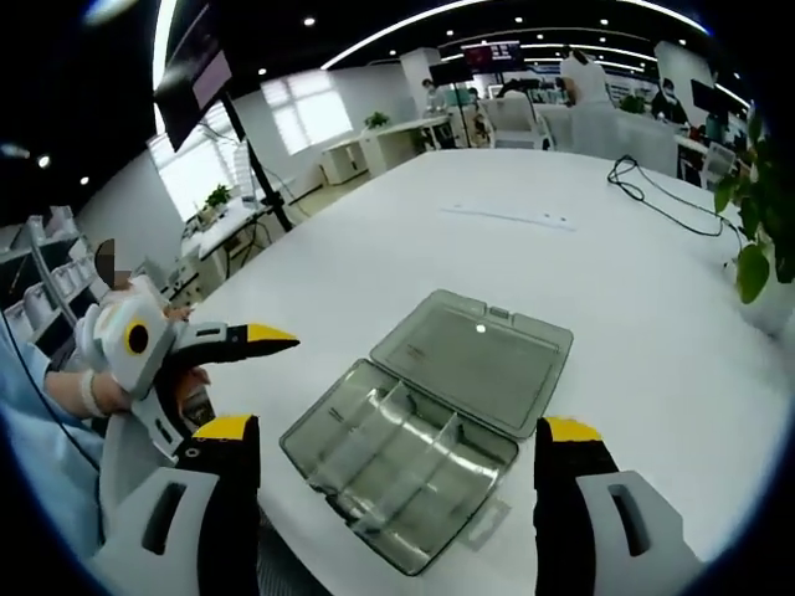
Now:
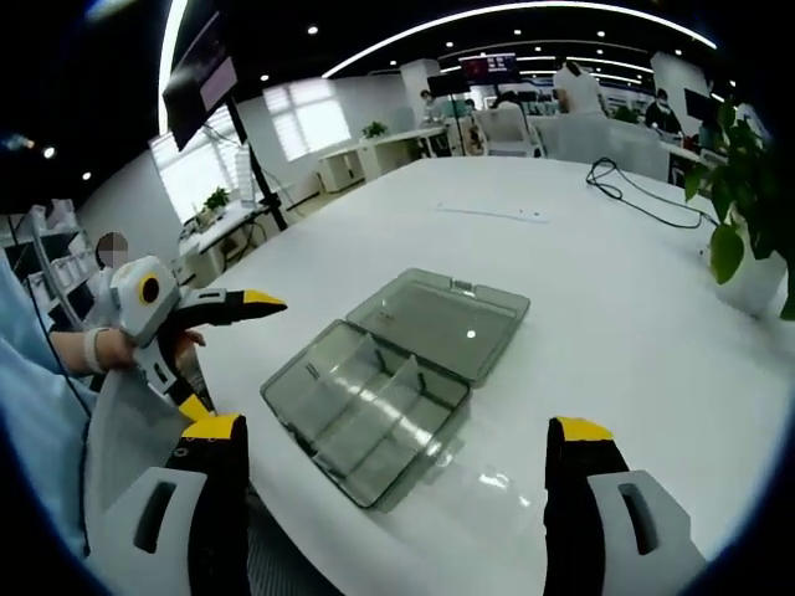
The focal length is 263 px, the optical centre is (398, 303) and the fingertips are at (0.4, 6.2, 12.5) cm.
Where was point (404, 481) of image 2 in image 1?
[451, 548]
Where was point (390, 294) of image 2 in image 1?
[418, 322]
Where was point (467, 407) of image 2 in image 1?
[515, 468]
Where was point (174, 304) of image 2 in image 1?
[169, 348]
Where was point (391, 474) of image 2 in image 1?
[437, 542]
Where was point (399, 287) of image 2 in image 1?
[427, 312]
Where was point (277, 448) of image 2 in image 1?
[309, 512]
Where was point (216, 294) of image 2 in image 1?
[216, 331]
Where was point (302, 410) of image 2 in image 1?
[330, 465]
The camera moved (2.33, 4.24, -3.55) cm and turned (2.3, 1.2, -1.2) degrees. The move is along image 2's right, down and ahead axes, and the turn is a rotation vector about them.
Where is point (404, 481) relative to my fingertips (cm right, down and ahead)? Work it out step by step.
Match in image 1: (451, 548)
Lens distortion: too large to triangulate
Depth: about 13.9 cm
Right of the camera: about 0.4 cm
Down from the camera: about 11.2 cm
Offset = (right, down, depth) - fingertips = (0.4, 11.2, 13.9) - (0.4, 6.2, 12.5) = (0.0, 5.0, 1.4) cm
Between the fingers? no
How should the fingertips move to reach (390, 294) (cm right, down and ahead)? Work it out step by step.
Match in image 1: (418, 322)
Lens distortion: small
Without the rotation = (418, 322) rotated by (-2.3, -1.2, 1.2) degrees = (412, 333)
Disparity in y = 333 - 294 = 39 px
Pixels from centre = 333 - 303 = 30 px
Depth = (focal length * move down - pixels from centre * move ahead) / disparity = (263 * 4.24 - 30 * (-3.55)) / 39 = (1115.12 - (-106.5)) / 39 = 1221.62 / 39 = 31.3 cm
Right of the camera = (x - centre x) * depth / focal length = (390 - 398) * 31.3 / 263 = -1.0 cm
Down from the camera = (y - centre y) * depth / focal length = (294 - 303) * 31.3 / 263 = -1.1 cm
Offset = (right, down, depth) - fingertips = (-1.0, -1.1, 31.3) - (0.4, 6.2, 12.5) = (-1.4, -7.3, 18.8) cm
Between the fingers? no
